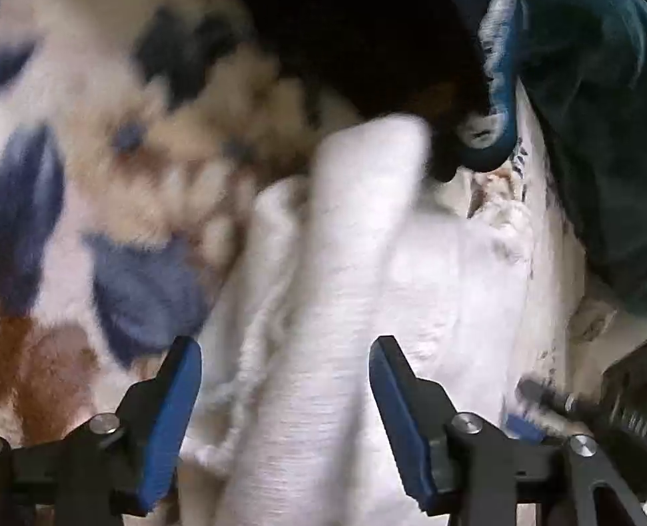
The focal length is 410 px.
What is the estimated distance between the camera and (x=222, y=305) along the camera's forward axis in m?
0.149

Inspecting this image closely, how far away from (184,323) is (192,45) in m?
0.109

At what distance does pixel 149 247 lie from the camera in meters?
0.131

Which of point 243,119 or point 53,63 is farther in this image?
point 243,119

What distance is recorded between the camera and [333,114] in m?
0.202

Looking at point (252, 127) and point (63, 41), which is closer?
point (63, 41)

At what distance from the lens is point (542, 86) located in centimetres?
41.9

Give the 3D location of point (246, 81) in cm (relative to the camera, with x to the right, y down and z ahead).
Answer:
(-3.2, -7.7, 16.1)

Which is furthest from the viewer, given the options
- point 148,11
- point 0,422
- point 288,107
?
point 288,107

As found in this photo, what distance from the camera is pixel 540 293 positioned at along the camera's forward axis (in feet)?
1.430

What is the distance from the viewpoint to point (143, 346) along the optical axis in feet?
0.424

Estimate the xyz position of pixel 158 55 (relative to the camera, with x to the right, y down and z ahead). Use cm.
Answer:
(-6.0, -7.7, 13.0)

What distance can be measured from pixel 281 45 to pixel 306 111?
0.116 feet

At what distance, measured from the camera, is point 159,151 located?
0.434 ft

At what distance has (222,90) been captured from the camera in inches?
5.98

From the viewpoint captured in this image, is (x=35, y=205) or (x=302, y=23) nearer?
(x=35, y=205)

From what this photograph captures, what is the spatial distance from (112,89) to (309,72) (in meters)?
0.104

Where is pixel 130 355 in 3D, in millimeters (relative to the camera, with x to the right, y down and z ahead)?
(-64, 32, 125)

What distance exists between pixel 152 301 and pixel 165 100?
0.073 metres

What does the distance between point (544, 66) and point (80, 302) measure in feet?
1.707

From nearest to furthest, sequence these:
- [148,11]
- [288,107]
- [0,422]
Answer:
[0,422] < [148,11] < [288,107]

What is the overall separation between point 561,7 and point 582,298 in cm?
54.7

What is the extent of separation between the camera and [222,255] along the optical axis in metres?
0.154
